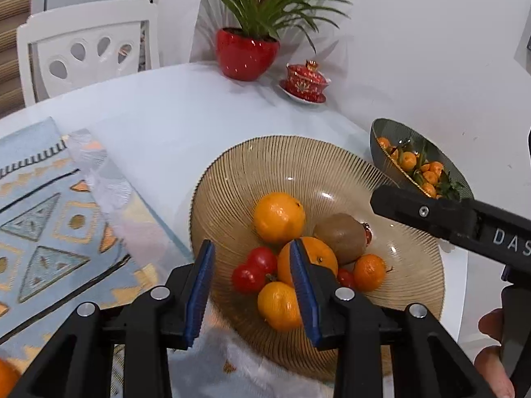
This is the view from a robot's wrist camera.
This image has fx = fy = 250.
<question>When handing tools across in bottom-to-top image order, which of the small red tomato located at 249,279 or the red potted plant located at 270,1 passes over first?</question>
<answer>The small red tomato.</answer>
<question>Would a student be correct in claiming the camera is closer to the red potted plant located at 270,1 than to the small red tomato located at 249,279?</question>
<answer>No.</answer>
<question>If the two objects were actually the same size, which would look smaller in the image, the red potted plant located at 270,1 or the small red tomato located at 249,279?</question>
<answer>The red potted plant.</answer>
